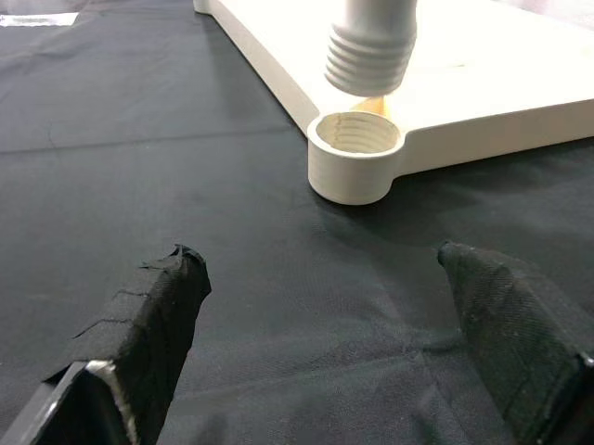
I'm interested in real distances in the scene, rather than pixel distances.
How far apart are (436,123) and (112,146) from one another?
0.219m

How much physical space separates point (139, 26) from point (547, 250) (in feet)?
1.761

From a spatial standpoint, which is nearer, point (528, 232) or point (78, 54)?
point (528, 232)

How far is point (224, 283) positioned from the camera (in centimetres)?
17.8

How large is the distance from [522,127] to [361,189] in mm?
121

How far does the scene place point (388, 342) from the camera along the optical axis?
0.512 ft

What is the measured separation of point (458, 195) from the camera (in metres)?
0.230

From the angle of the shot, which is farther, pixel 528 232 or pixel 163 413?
pixel 528 232

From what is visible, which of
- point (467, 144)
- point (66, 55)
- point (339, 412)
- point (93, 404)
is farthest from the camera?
point (66, 55)

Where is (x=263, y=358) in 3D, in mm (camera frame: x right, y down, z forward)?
(-15, 54, 150)

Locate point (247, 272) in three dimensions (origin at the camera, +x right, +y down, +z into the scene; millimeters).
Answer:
(-26, 24, 183)

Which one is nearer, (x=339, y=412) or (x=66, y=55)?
(x=339, y=412)

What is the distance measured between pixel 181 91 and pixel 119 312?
315 millimetres

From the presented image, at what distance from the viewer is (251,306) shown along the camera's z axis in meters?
0.169

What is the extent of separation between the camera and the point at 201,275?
0.101 metres

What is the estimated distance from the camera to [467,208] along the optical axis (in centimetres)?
22.1

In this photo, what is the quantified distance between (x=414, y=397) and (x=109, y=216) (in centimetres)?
18.2

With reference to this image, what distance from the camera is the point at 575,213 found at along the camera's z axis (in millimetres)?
220

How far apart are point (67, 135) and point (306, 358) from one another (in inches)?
9.78

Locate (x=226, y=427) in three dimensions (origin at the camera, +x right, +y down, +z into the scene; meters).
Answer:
(-0.026, 0.072, 0.130)

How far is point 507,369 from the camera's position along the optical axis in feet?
0.248

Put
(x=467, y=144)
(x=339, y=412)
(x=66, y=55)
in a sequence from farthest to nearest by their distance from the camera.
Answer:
(x=66, y=55)
(x=467, y=144)
(x=339, y=412)

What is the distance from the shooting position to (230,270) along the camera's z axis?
0.184 metres
